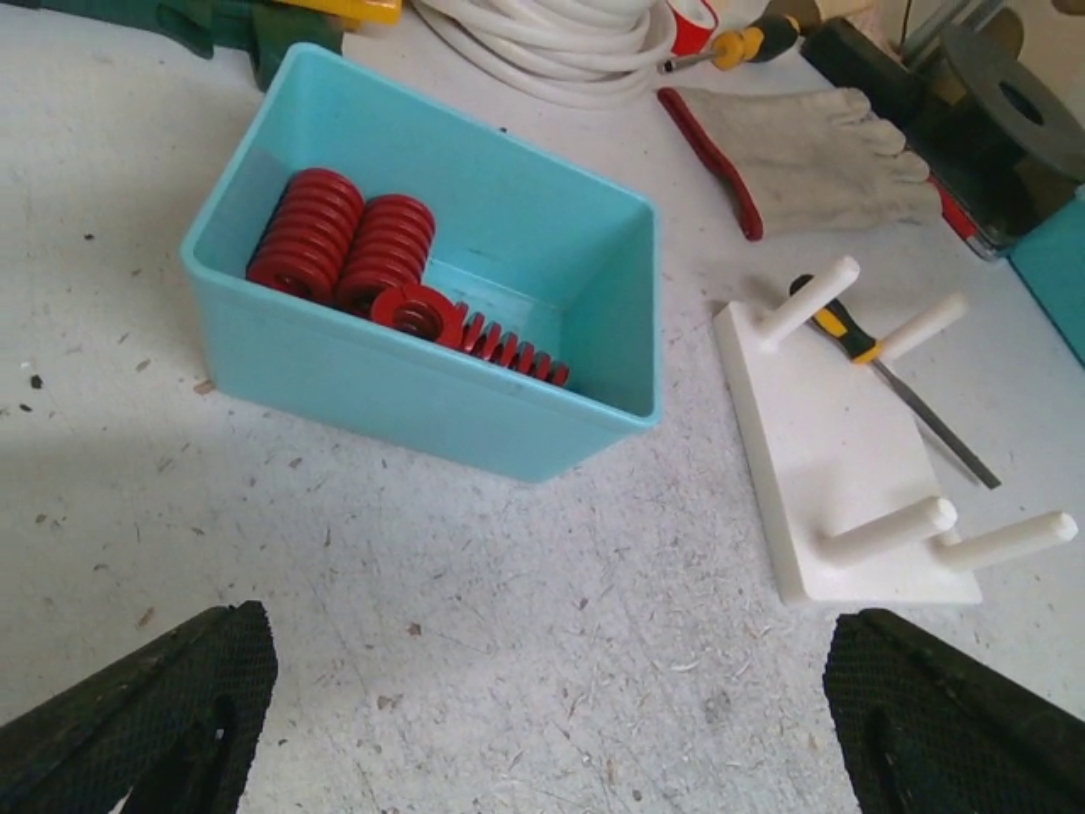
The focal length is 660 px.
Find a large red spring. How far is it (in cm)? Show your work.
Position in the image: (302, 246)
Opposite edges: (271, 218), (347, 246)
Size in pixels = √((347 − 271)² + (246 − 218)²) = 81 px
Real size ≈ 2.8 cm
Distance from the camera = focal length × real size ÷ size in pixels = 660 × 2.8 ÷ 81 = 22.8 cm
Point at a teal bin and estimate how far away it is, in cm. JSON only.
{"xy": [548, 246], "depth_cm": 28.0}
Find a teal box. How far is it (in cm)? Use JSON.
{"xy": [1048, 255], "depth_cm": 54.2}
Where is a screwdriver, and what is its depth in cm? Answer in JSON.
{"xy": [834, 321], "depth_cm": 36.5}
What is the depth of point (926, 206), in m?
0.52
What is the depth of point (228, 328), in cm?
18.4
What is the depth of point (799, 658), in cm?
28.0
